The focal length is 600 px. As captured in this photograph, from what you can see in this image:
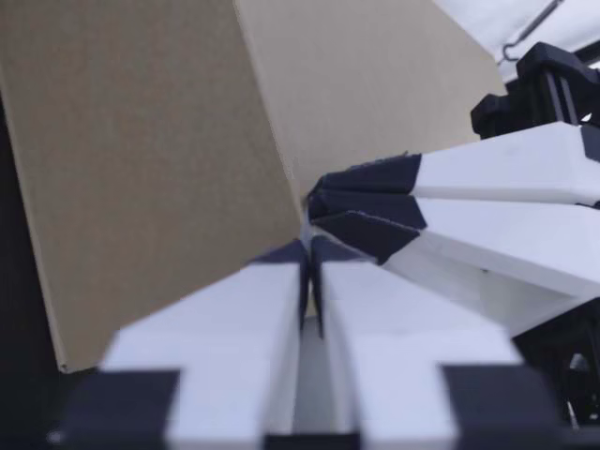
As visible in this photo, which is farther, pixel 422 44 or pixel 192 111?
pixel 422 44

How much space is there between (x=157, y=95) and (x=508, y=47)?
532 millimetres

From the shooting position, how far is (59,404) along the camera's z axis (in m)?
0.22

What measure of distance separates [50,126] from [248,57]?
94mm

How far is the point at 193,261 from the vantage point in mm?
196

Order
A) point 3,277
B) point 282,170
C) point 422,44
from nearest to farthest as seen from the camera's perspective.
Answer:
point 282,170, point 3,277, point 422,44

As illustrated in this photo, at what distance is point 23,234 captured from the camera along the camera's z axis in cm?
23.1

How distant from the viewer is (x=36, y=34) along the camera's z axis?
0.766 ft

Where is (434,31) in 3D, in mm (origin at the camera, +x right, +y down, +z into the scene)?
(77, -126, 395)

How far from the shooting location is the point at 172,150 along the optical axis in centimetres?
19.9

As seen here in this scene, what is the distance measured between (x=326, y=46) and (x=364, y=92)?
0.03m

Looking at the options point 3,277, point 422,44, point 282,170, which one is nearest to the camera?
point 282,170

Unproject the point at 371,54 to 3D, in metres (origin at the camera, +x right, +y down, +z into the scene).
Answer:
(0.024, -0.077, 0.275)

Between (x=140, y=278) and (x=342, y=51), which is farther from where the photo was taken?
(x=342, y=51)

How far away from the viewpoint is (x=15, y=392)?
0.21 meters

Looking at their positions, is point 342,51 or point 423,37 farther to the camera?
point 423,37

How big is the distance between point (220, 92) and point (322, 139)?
0.125 ft

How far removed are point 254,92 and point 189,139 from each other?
2.8 centimetres

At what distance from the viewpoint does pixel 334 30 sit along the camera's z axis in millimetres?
248

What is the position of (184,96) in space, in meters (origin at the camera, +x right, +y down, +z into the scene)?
(-0.044, -0.041, 0.197)

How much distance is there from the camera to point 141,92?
0.21m

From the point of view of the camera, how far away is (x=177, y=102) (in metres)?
0.20

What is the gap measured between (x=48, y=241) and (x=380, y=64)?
164mm
